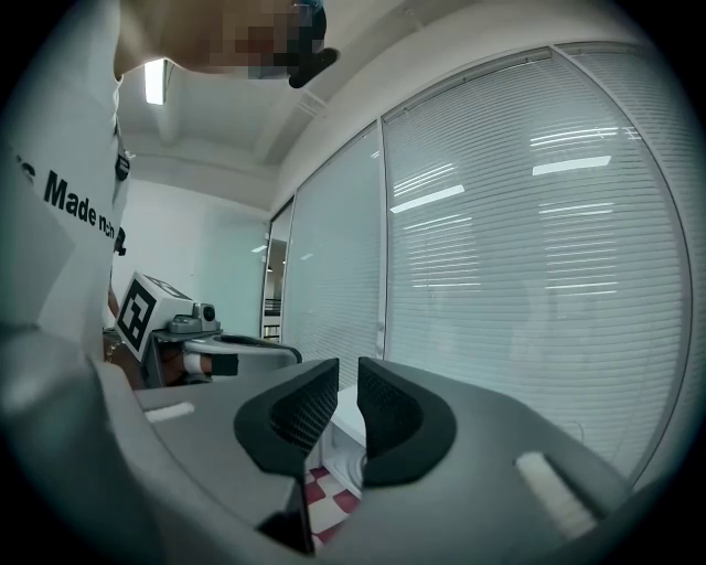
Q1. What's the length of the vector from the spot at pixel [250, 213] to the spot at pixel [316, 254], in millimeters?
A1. Close to 1991mm.

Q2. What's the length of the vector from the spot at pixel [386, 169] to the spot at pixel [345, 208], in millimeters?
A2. Close to 342mm.

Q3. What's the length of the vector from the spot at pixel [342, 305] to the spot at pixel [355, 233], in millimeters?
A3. Close to 413mm.

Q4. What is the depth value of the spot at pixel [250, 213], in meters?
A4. Somewhere near 2.336m.

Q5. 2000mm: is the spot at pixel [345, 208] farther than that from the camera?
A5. no

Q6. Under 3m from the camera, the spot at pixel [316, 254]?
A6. yes

